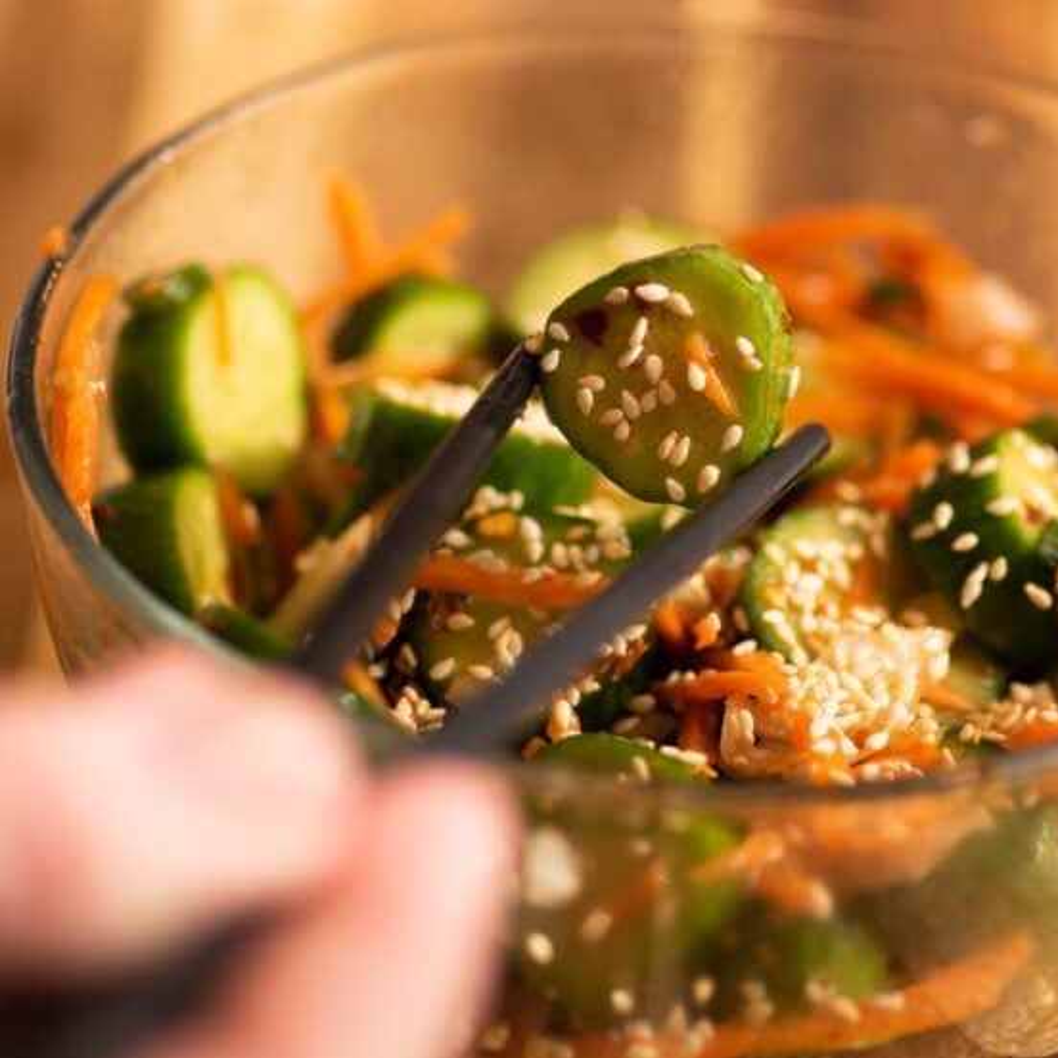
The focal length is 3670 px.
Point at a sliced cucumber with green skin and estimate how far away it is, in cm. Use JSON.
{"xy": [669, 372], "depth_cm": 44.1}
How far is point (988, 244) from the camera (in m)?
0.571
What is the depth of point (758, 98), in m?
0.571
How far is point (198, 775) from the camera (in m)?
0.326
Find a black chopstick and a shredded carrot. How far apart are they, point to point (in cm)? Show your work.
Black chopstick: pixel (627, 602), depth ≈ 38.1 cm
Shredded carrot: pixel (796, 1030), depth ≈ 40.1 cm
Gap in the image plane ≈ 5.2 cm
Depth gap = 40.1 − 38.1 = 2.0 cm
Distance = √(gap in the image plane² + depth gap²) = √(5.2² + 2.0²) = 5.6 cm
